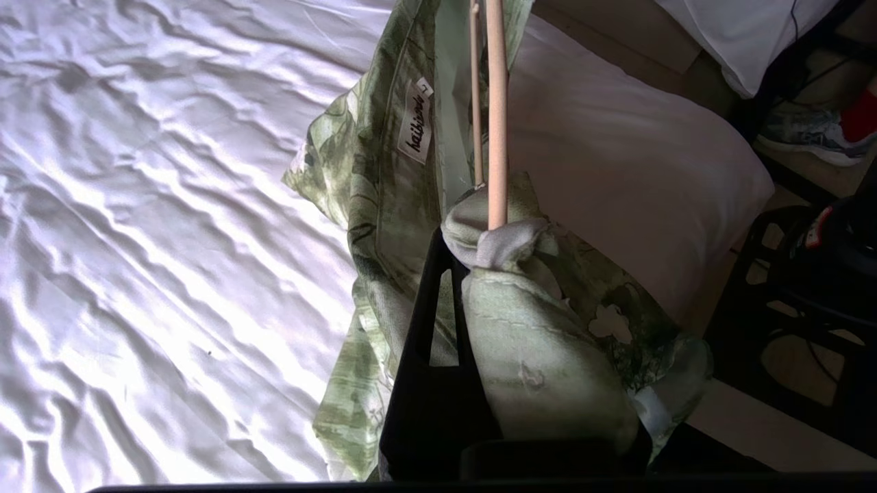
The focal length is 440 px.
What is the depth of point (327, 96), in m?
0.541
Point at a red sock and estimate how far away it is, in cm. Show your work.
Location: (860, 115)
Edges: (858, 98), (858, 140)
Span in pixels = 140 - 98 = 42 px
True span ≈ 11.2 cm
Depth = focal length × true span / span in pixels = 440 × 11.2 / 42 = 117.3 cm
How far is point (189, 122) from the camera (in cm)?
52.6
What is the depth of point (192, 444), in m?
0.395
